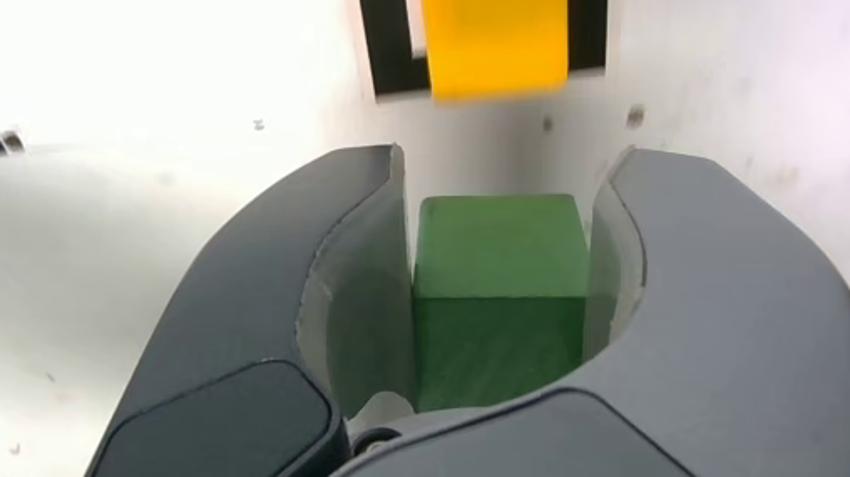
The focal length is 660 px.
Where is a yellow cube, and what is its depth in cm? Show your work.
Pixel: (496, 19)
Edges: (424, 20), (566, 6)
Size in the image = √((566 - 424)² + (20 - 6)²) = 143 px
True size ≈ 3.9 cm
Depth = focal length · true size / size in the image = 660 · 3.9 / 143 = 18.0 cm
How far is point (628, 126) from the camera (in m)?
0.287
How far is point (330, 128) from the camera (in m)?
0.287
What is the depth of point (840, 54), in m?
0.270
